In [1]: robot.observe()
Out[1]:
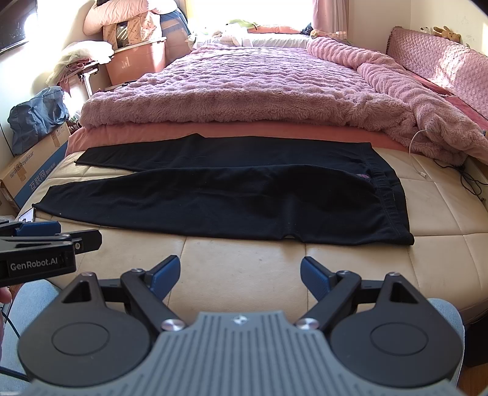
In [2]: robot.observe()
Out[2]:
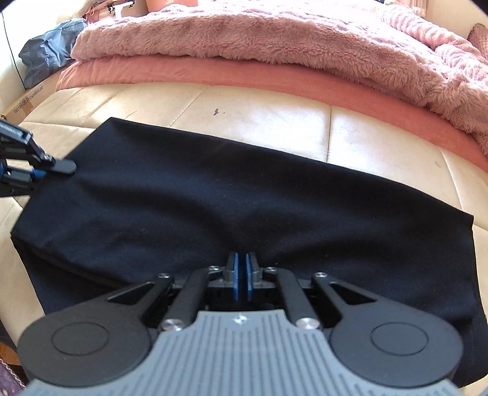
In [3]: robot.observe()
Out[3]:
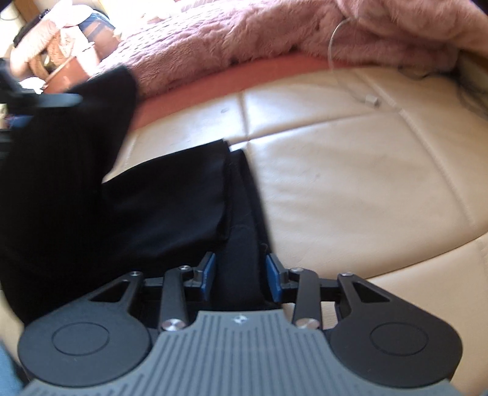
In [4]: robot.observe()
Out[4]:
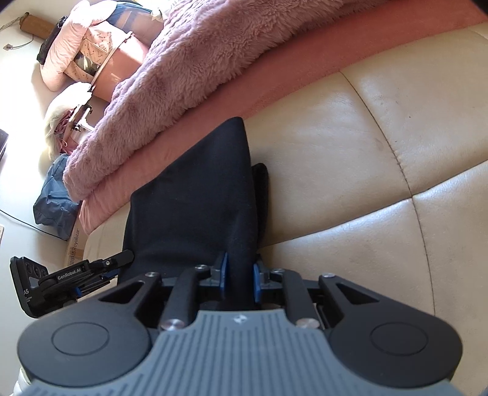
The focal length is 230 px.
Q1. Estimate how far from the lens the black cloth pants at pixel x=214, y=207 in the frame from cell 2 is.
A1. 16.9 cm

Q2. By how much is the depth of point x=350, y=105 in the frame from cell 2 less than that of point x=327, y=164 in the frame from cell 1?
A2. 19.1 cm

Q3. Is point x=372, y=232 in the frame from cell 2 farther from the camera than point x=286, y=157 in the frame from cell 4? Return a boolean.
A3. false

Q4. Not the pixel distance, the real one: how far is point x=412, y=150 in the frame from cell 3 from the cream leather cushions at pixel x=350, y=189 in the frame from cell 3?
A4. 8.8 cm

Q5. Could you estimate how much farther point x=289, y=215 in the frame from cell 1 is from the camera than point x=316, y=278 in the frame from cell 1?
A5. 26.3 cm

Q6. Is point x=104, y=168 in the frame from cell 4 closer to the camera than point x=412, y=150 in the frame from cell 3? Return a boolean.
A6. false

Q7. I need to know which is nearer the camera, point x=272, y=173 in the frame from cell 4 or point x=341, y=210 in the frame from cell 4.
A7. point x=341, y=210 in the frame from cell 4

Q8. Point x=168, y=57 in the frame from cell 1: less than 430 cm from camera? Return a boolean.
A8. true

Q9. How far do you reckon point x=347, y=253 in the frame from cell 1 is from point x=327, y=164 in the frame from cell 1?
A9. 22.3 cm

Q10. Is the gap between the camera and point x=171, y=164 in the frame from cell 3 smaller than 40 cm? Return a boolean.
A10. true

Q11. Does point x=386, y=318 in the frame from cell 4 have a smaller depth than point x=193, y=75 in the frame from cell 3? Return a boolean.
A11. true

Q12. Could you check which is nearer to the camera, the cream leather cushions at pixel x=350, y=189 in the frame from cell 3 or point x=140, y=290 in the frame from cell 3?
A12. point x=140, y=290 in the frame from cell 3

